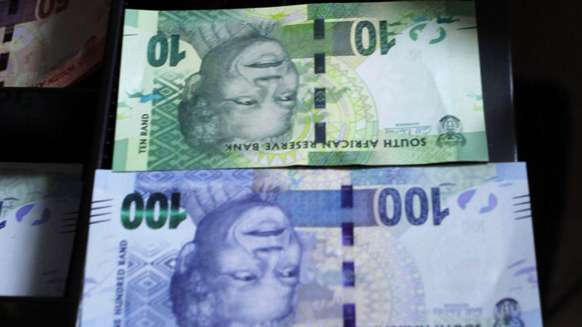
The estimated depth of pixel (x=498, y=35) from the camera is sixteen inches.
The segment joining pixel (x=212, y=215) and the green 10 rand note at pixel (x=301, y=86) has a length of two inches.
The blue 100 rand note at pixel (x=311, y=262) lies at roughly fifteen inches from the camera.
